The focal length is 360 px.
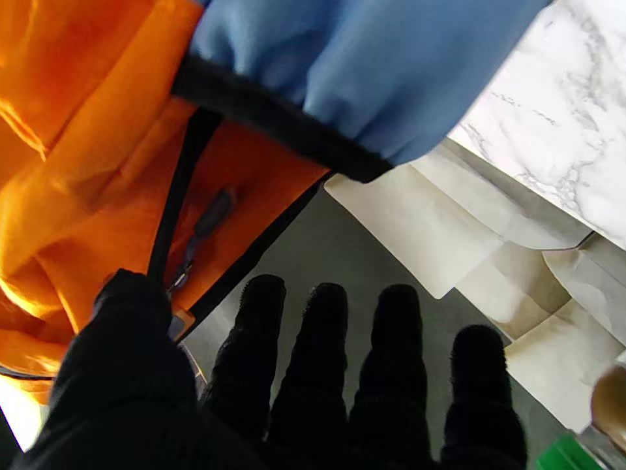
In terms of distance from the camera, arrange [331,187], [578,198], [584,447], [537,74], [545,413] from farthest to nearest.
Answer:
1. [331,187]
2. [545,413]
3. [578,198]
4. [537,74]
5. [584,447]

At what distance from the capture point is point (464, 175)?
2.029ft

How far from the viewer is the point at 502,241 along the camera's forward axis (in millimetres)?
598

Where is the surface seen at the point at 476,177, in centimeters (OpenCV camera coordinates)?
(26.9, -9.4, 60.7)

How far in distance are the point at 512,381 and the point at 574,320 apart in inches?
5.07

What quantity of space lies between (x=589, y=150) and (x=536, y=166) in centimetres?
7.9

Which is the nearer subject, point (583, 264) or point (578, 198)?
point (578, 198)

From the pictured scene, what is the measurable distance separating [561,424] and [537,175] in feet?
1.362

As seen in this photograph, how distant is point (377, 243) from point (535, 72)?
1.487ft

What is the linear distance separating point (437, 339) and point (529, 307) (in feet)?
0.489

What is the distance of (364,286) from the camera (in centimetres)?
66.2

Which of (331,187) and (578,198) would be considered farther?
(331,187)

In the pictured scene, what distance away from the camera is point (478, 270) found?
0.608 meters

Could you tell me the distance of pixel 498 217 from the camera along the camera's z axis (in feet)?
1.940

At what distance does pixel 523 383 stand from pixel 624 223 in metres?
0.344

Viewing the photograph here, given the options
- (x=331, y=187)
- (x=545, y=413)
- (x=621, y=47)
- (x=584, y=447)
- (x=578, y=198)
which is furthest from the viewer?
(x=331, y=187)

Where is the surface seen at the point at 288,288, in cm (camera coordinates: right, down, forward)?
(-4.8, 10.3, 68.2)

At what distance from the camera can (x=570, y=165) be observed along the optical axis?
301 mm

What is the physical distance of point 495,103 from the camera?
305 millimetres

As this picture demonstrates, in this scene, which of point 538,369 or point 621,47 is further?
point 538,369

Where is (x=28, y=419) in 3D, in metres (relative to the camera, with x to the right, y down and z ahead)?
(-0.725, 0.468, 0.840)

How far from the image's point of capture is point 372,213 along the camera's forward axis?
68.6 cm

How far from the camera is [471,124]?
1.213 feet
